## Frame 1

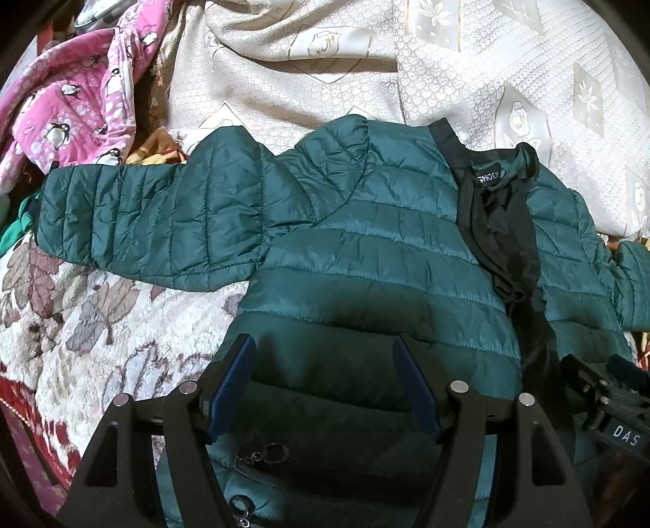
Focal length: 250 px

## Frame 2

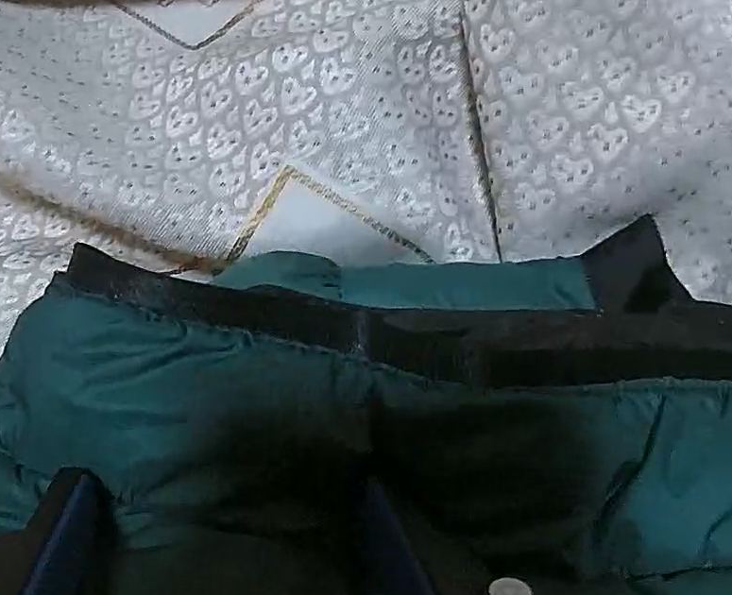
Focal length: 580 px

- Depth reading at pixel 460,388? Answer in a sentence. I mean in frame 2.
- The range from the camera to pixel 460,388 is 11.5 centimeters.
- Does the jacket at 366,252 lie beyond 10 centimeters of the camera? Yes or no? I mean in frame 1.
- yes
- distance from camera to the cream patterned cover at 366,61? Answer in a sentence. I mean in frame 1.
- The distance between the lens and the cream patterned cover at 366,61 is 26.8 centimeters.
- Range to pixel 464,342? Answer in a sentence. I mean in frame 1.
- The depth of pixel 464,342 is 14.3 centimeters.
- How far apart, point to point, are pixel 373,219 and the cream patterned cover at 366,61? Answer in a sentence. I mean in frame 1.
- From pixel 373,219 to the cream patterned cover at 366,61 it is 26.7 centimeters.
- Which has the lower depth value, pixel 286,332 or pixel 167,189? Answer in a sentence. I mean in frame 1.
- Looking at pixel 286,332 and pixel 167,189, the camera sits closer to pixel 286,332.
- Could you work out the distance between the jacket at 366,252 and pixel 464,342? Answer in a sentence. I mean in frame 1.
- The distance from the jacket at 366,252 to pixel 464,342 is 10.3 centimeters.
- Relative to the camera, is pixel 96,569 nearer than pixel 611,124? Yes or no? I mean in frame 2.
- yes
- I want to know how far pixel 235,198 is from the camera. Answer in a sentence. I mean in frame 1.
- As far as I can tell, pixel 235,198 is 20.2 centimeters from the camera.
